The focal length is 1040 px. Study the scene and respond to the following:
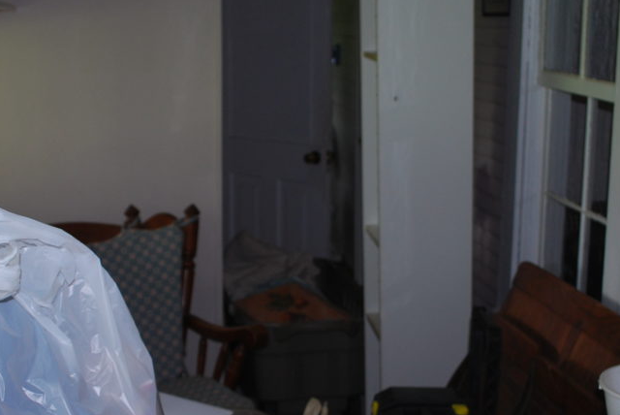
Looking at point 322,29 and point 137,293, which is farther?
point 322,29

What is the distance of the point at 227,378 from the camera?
3522mm

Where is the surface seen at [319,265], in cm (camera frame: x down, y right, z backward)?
(29, 5, -518)

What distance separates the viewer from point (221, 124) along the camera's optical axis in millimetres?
4296

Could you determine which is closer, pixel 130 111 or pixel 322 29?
pixel 130 111

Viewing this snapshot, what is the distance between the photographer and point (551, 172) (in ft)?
10.6

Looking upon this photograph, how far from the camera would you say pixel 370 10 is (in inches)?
139

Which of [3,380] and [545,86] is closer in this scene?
[3,380]

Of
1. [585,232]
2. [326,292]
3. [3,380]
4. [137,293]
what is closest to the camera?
[3,380]

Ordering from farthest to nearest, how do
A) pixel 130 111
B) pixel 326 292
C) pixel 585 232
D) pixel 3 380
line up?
pixel 326 292 → pixel 130 111 → pixel 585 232 → pixel 3 380

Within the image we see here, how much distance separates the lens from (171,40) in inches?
161

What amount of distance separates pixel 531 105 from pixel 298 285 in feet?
4.96

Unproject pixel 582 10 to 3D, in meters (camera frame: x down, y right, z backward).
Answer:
(-0.55, 0.76, -2.94)

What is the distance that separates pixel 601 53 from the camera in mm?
2838

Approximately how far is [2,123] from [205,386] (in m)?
1.43

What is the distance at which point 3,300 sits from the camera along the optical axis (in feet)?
4.15

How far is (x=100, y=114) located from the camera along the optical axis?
4.11 m

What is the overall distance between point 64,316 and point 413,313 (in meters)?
2.19

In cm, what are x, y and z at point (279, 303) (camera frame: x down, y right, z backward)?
(40, -13, -426)

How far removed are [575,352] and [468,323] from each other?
952mm

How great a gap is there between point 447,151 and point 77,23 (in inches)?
63.7

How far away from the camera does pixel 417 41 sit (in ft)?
10.7

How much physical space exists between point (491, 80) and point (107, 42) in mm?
1489
